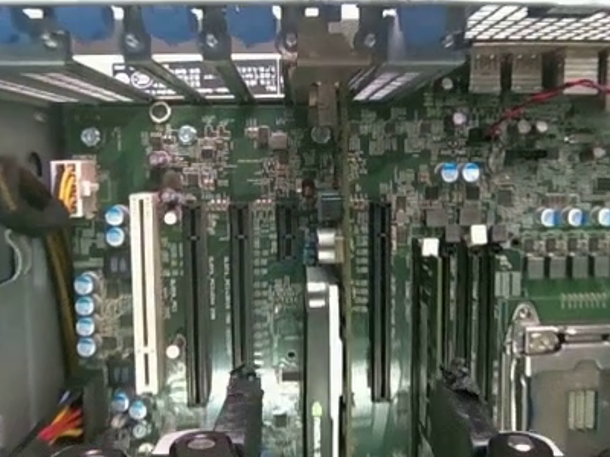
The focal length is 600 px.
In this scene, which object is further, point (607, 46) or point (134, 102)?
point (134, 102)

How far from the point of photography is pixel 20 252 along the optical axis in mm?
226

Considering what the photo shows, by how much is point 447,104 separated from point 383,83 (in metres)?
0.077

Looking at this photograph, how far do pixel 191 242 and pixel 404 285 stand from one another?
9.7 cm

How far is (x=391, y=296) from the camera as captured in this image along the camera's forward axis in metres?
0.269

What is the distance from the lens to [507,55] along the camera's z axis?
0.805 ft

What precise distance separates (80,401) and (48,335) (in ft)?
0.104

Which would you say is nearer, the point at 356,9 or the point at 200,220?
the point at 356,9

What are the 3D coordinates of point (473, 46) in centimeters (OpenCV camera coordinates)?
(6.7, -7.2, 23.3)

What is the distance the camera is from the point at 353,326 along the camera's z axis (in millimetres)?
272

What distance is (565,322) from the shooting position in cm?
27.5

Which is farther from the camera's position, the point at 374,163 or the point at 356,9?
the point at 374,163

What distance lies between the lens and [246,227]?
0.876ft

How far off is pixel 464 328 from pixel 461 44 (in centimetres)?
15.4

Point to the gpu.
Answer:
[322, 399]

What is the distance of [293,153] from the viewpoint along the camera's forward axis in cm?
26.5

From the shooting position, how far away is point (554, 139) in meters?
0.266

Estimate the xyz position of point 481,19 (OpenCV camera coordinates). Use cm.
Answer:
(5.7, -6.8, 19.0)
